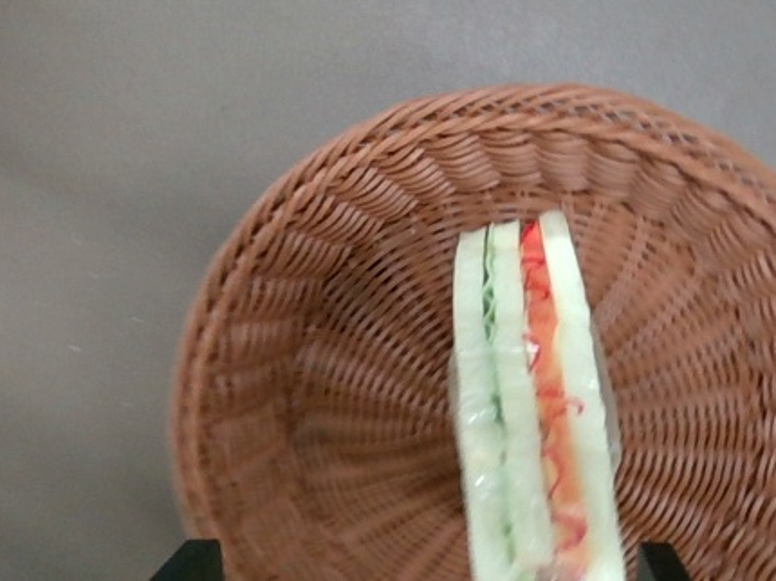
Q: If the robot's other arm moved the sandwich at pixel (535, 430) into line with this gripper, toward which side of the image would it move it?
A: Left.
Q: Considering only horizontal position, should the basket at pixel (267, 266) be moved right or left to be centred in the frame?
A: Right.
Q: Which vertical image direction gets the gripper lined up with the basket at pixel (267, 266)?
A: Up.
